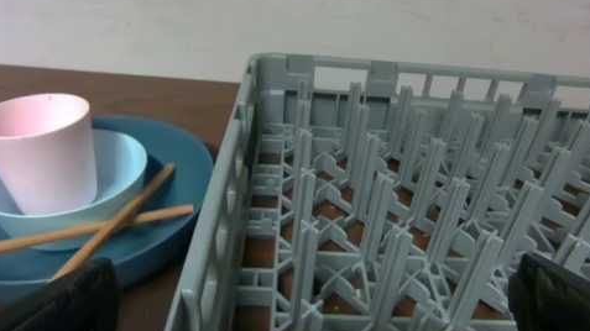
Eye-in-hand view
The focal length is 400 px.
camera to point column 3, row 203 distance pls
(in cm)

approx. 30 cm

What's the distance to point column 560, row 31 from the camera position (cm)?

approx. 55 cm

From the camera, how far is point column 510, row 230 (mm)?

approx. 294 mm

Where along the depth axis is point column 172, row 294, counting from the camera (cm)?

approx. 29 cm

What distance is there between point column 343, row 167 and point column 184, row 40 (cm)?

approx. 32 cm

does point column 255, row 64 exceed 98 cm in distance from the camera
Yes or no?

no

